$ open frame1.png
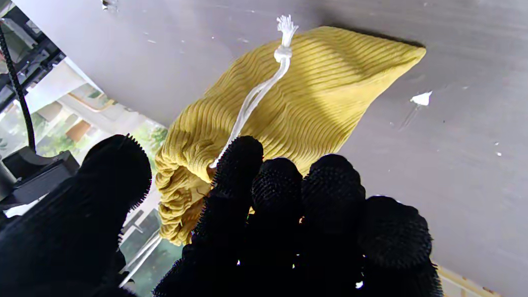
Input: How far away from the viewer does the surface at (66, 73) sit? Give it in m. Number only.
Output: 1.017
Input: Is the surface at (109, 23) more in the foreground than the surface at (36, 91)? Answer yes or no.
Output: Yes
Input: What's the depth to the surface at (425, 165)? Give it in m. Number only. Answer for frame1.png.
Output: 0.323
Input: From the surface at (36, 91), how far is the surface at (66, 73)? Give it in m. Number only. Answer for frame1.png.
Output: 0.127
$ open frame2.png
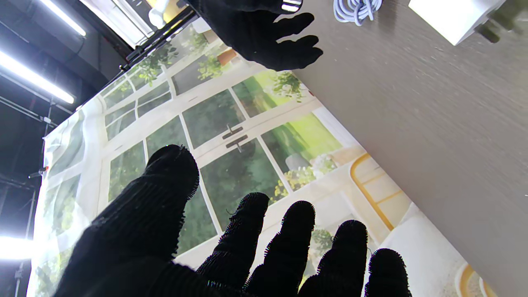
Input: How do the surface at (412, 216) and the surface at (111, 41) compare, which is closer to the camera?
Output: surface at (412, 216)
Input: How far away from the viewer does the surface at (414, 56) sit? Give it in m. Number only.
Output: 0.229
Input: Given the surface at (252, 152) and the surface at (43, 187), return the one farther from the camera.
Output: surface at (43, 187)
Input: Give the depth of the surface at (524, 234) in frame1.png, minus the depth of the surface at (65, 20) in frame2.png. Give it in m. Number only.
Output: -2.751
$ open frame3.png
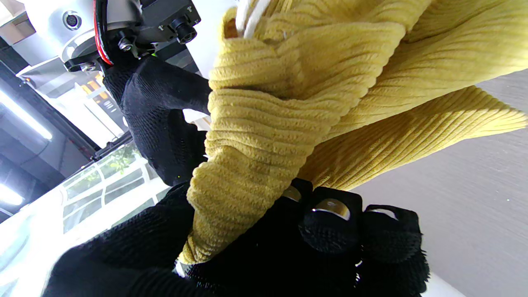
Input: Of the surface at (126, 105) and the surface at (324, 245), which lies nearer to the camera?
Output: surface at (324, 245)
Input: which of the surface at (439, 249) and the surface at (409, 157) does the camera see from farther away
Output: surface at (439, 249)
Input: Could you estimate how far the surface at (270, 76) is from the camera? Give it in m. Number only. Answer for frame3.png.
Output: 0.092
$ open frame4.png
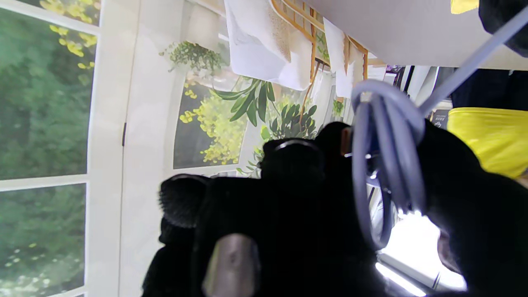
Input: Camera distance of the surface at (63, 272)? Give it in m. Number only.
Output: 0.334
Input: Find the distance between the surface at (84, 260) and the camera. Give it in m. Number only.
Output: 0.355
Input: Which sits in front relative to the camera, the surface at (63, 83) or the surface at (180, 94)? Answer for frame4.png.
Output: surface at (63, 83)
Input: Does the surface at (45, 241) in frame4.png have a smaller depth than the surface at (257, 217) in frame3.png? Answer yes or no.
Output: No
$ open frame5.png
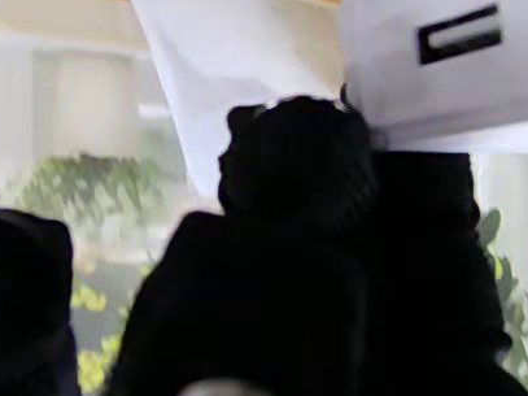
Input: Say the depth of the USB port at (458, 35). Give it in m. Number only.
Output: 0.088
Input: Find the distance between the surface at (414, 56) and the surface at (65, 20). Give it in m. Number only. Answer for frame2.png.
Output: 4.407
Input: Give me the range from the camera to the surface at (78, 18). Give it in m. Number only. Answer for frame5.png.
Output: 0.465
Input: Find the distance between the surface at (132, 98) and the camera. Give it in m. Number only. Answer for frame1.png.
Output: 0.800
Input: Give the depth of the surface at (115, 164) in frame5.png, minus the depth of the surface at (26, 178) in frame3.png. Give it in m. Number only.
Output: -2.427
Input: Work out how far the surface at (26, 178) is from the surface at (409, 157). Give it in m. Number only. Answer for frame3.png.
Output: 4.199
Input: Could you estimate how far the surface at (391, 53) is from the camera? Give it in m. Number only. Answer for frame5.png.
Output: 0.096
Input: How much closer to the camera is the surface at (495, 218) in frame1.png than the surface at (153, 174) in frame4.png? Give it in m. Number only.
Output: 0.089
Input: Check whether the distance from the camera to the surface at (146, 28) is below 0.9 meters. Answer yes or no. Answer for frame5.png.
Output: Yes
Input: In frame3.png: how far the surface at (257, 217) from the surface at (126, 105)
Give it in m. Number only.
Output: 0.143
